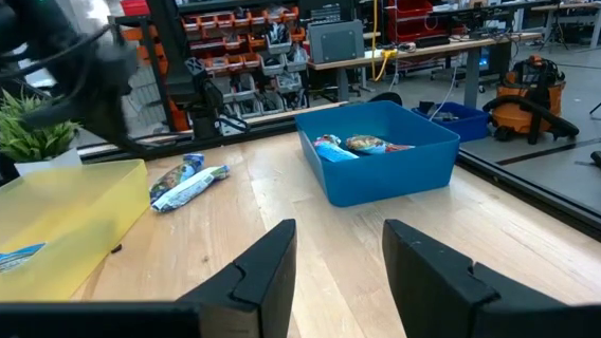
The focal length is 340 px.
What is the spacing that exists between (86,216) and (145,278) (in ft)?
0.317

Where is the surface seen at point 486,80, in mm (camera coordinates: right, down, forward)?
(1877, -891, 3437)

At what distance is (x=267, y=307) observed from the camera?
0.063 m

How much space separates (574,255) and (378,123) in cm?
40.0

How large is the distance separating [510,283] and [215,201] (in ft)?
1.582

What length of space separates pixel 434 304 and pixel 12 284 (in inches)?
14.49

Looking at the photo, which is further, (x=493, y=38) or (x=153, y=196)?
(x=493, y=38)

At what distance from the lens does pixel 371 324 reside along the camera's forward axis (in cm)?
27.7

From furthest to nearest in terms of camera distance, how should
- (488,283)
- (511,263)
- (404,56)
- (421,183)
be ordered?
(404,56) > (421,183) > (511,263) > (488,283)

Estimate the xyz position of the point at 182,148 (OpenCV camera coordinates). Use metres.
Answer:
(-0.250, -0.044, 0.736)

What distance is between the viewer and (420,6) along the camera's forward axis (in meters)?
3.522

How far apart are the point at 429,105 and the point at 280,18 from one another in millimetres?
1608

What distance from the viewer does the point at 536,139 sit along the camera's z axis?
239.8 cm

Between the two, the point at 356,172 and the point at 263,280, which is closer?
the point at 263,280

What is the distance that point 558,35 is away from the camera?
15.234 feet

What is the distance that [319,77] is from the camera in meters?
2.690

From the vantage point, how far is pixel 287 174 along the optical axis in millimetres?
571

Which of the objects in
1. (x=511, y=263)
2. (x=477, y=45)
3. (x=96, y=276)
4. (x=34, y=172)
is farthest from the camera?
(x=477, y=45)

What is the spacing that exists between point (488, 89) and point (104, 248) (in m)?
3.802

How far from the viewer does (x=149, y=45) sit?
2.250 meters

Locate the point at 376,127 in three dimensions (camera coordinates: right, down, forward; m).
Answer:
(0.146, -0.080, 0.663)

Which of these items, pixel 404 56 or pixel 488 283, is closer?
pixel 488 283

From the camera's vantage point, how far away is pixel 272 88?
2.189 meters
